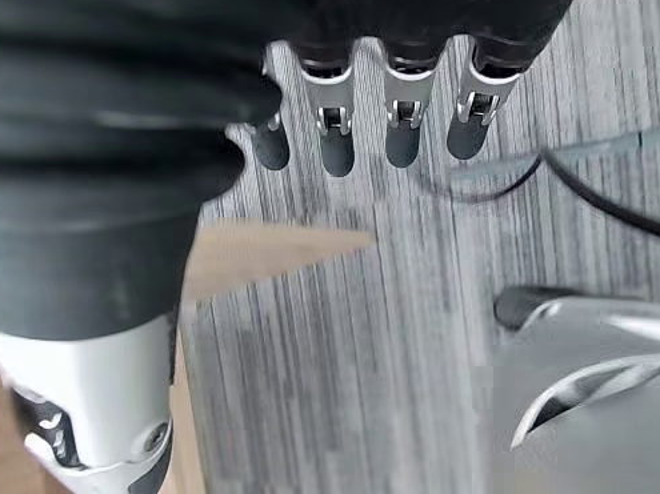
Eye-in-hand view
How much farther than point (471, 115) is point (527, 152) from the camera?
42.8 centimetres
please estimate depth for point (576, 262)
56.6 centimetres
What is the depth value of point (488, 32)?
8.4 centimetres
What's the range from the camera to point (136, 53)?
4.3 centimetres
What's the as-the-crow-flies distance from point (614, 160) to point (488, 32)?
57.6 centimetres
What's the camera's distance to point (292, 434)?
73.0 centimetres
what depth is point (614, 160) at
54.8 centimetres
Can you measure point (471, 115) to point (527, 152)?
48.8 centimetres
